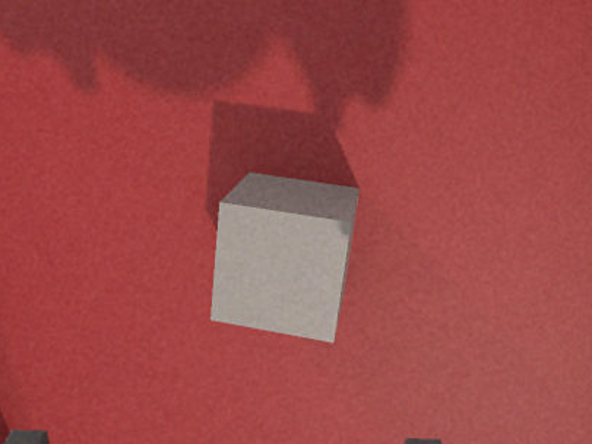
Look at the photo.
the tray at (x=304, y=70) distance to camera: 213 millimeters.
the cube at (x=284, y=254) or the surface at (x=395, y=421) in front: The cube at (x=284, y=254).
sensor-to-surface at (x=250, y=397) distance: 256 millimeters.
distance from camera to the surface at (x=40, y=104): 232 millimeters.
the surface at (x=3, y=433) distance from viewpoint: 278 millimeters.
